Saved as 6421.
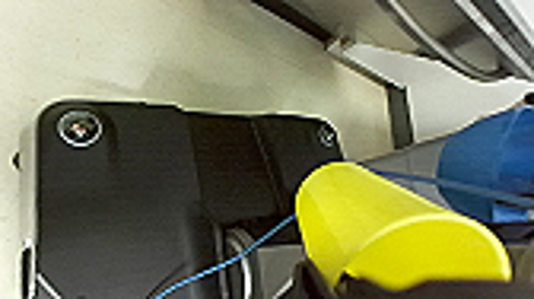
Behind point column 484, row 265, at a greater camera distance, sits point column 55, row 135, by 28.1 cm.
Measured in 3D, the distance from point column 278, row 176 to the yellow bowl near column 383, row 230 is 49.9 cm.
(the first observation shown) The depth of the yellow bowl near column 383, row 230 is 12.3 cm.
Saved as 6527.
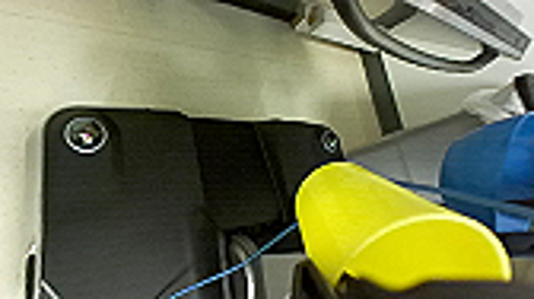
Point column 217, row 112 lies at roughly 91.5 cm from the camera.
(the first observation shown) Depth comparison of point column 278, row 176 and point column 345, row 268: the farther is point column 278, row 176.
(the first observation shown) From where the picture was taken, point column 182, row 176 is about 47.4 cm away.
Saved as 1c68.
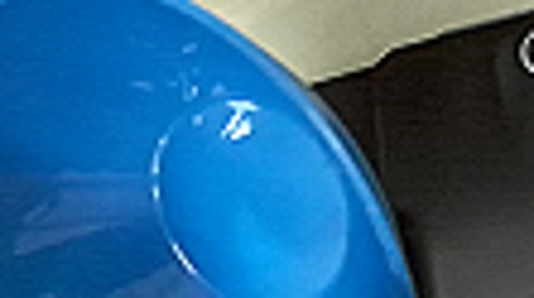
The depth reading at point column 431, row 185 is 41.0 cm.
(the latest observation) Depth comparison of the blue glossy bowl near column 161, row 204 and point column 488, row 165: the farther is point column 488, row 165.
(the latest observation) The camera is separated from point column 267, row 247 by 17.8 cm.
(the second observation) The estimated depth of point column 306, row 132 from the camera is 71.9 cm.
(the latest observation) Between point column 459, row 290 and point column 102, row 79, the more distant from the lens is point column 459, row 290.
